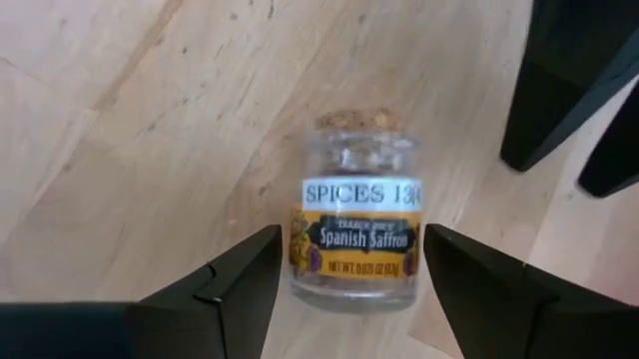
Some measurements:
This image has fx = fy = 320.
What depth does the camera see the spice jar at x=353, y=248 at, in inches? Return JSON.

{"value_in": 3.5}

